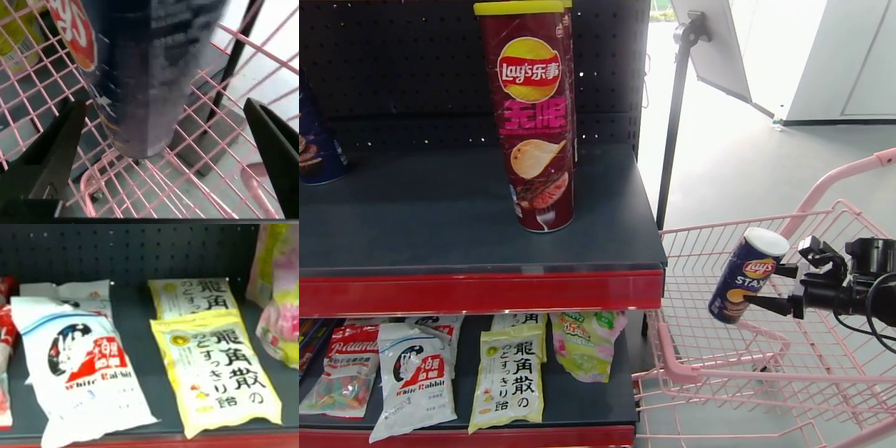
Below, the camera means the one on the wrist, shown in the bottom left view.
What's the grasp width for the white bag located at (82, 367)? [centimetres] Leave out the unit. 11.7
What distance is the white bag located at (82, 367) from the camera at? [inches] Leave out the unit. 18.5
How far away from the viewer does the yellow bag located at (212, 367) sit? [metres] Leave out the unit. 0.501
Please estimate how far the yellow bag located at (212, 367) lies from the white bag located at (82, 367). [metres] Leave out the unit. 0.165
